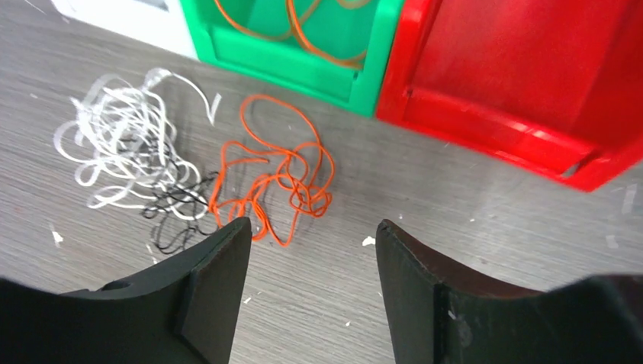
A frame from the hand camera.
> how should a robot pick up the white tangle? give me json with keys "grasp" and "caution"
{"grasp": "close the fingers gently around the thick middle of the white bundle and lift slowly", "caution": "it touches the black strands, so check that they don't come along with it"}
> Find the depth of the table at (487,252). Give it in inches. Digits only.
8.3
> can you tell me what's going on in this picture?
a dark two-fingered gripper is reaching over a grey surface with loose tangles of string or cord lying on it. along the top edge there are some coloured bins, and one of them already has some cord inside.
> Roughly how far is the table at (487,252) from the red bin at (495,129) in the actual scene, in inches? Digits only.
3.4
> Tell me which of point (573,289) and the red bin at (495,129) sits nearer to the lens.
point (573,289)
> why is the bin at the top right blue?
it isn't blue, the bin at the top right is red.
